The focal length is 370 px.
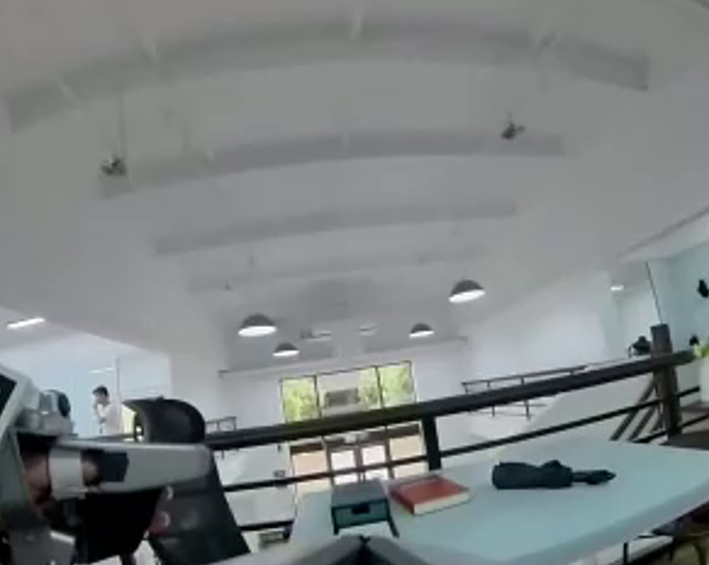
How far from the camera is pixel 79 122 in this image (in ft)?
9.048

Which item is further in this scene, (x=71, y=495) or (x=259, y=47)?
(x=259, y=47)

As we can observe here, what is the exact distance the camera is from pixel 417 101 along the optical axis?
360.1 centimetres

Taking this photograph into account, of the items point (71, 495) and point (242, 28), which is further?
point (242, 28)

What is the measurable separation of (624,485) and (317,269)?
19.097 ft

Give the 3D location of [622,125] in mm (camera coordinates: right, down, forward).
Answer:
(2922, -1877, 3503)

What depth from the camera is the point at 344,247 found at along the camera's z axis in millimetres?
5861

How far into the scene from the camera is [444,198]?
206.12 inches

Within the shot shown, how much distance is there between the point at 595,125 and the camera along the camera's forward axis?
12.843 feet

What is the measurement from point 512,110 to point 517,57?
905 mm

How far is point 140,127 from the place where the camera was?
10.164ft

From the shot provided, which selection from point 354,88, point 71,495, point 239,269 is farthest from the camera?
point 239,269

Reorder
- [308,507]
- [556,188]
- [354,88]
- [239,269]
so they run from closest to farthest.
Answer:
[308,507] < [354,88] < [556,188] < [239,269]

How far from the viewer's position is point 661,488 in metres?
0.612

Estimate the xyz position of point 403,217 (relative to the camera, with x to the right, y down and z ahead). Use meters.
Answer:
(0.702, -0.950, 5.381)

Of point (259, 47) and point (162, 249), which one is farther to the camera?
point (162, 249)

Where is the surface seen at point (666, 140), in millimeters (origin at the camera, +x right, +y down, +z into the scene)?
(3006, -1548, 2931)

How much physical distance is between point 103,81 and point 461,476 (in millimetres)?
3550

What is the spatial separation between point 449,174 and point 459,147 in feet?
1.680

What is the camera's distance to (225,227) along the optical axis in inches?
193.14

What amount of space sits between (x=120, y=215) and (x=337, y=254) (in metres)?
3.225

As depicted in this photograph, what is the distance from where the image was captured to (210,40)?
250.9 centimetres

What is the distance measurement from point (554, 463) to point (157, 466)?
3.306ft
